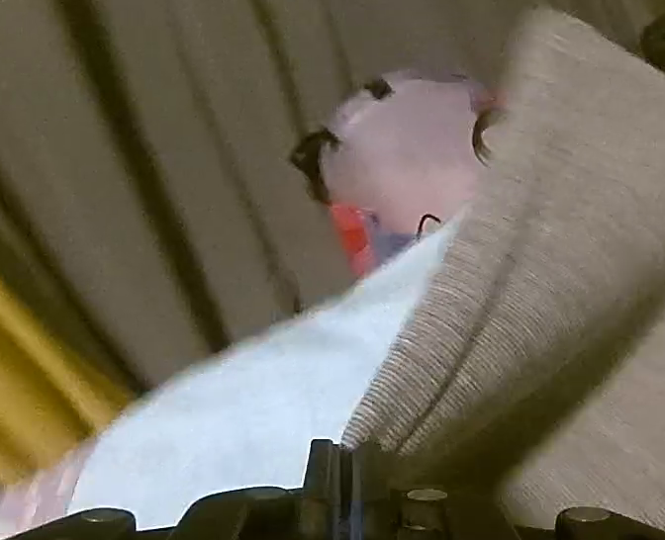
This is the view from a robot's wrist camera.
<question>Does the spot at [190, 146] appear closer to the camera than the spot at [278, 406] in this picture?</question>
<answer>No.</answer>
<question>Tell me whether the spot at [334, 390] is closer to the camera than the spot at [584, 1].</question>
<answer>Yes.</answer>
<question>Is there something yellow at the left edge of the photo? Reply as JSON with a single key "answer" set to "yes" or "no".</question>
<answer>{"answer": "yes"}</answer>
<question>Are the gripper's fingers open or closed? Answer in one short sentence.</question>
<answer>The gripper's fingers are closed.</answer>
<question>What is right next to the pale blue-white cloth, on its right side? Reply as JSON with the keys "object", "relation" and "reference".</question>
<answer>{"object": "ribbed beige-grey fabric", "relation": "next to, on the right of", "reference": "pale blue-white cloth"}</answer>
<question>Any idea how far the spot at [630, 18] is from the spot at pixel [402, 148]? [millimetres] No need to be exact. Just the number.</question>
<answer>495</answer>
